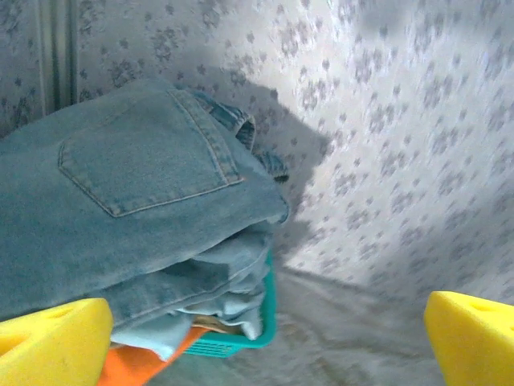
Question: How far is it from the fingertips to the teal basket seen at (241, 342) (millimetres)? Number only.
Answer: 340

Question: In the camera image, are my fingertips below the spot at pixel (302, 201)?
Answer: yes

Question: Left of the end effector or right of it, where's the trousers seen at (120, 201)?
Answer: left

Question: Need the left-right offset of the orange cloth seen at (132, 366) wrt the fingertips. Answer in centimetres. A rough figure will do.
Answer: 14 left

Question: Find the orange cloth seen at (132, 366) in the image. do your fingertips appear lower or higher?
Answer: higher

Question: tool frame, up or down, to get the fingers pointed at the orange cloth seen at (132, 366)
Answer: down

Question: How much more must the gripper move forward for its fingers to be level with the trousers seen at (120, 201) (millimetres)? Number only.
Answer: 192

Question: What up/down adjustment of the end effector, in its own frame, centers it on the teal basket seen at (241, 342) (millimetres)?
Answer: 268 down

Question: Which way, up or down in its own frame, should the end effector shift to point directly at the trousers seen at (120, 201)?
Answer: down

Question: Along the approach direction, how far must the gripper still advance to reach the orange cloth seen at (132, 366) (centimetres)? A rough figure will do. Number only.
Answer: 15

